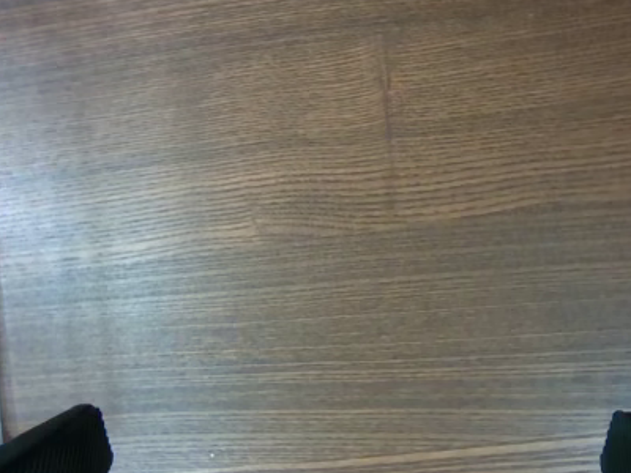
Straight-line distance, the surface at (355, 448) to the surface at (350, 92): 18.8 cm.
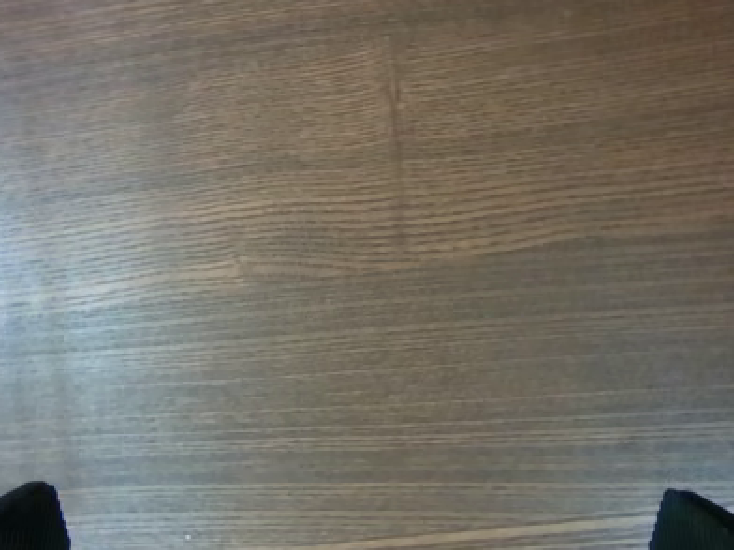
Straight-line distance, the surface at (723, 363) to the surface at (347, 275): 16.4 cm.
